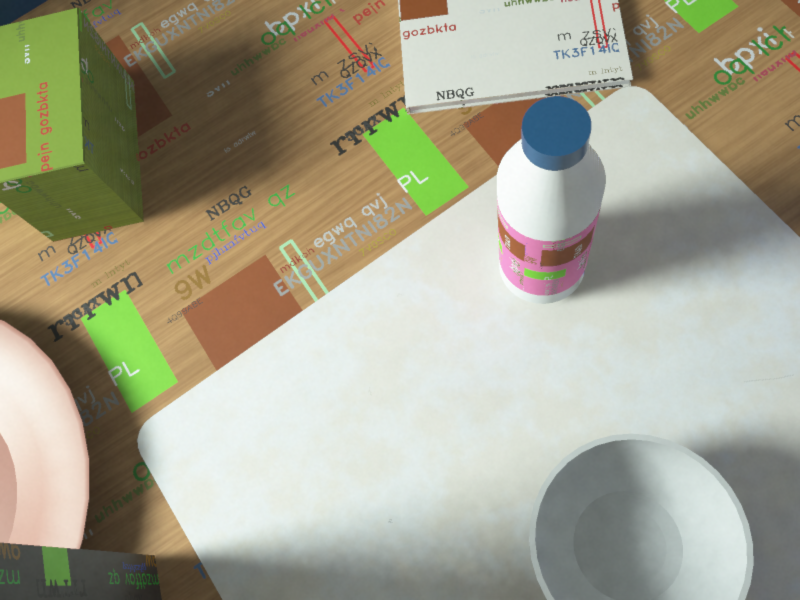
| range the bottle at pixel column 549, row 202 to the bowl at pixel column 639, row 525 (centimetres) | 19 |
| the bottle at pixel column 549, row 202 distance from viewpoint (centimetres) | 37 |
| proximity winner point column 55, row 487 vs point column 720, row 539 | point column 720, row 539 |
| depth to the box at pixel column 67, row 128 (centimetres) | 48 |
